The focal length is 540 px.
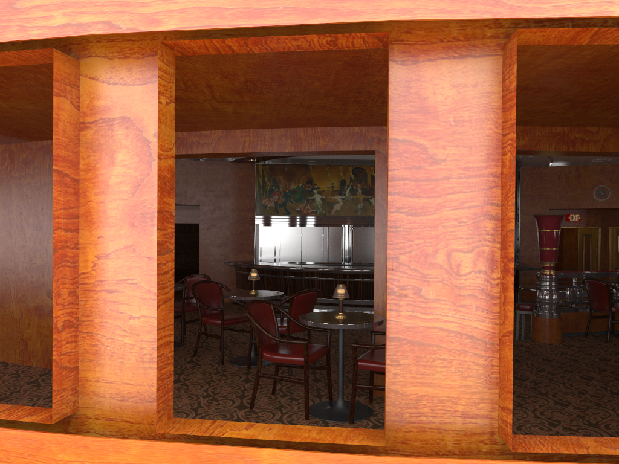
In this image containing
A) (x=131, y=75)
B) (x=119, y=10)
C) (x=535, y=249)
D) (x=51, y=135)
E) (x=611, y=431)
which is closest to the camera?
(x=119, y=10)

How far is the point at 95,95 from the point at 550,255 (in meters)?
6.08

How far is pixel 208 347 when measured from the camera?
20.7 ft

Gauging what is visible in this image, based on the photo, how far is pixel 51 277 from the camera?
526 cm

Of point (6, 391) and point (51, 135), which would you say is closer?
point (6, 391)

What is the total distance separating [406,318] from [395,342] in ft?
0.33

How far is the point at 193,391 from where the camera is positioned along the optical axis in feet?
15.0

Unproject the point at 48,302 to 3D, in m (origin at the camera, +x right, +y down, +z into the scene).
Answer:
(-2.58, 0.63, 5.28)

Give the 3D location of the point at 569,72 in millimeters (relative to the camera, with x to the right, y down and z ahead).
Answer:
(1430, -916, 2945)

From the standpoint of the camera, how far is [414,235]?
2006 mm

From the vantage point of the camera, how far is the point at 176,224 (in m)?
26.0

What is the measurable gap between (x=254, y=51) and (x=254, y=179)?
11.8 m

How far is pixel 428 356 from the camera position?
2007 millimetres

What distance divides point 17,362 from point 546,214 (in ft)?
20.6

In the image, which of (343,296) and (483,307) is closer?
(483,307)

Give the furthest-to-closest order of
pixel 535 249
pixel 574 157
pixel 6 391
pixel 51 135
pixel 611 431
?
pixel 535 249 > pixel 574 157 > pixel 51 135 > pixel 6 391 > pixel 611 431

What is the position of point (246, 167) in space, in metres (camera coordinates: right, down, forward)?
(-1.61, -1.83, 13.66)

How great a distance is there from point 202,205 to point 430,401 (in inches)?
471

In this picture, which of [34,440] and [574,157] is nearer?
[34,440]

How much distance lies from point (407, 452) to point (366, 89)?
2.17 m

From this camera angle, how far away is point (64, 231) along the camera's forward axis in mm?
2114

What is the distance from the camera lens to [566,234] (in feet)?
54.3

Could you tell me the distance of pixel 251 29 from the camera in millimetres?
2074
